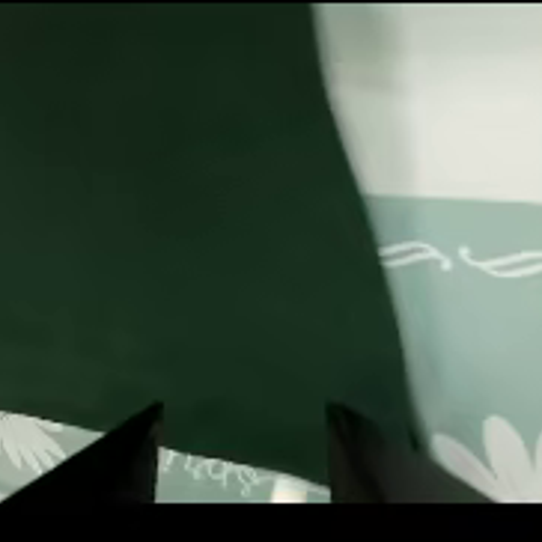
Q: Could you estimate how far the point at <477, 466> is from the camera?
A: about 255 millimetres
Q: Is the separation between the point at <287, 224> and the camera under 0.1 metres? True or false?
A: false
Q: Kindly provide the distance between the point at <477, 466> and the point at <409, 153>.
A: about 122 millimetres
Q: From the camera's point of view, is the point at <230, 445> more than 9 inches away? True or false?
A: true
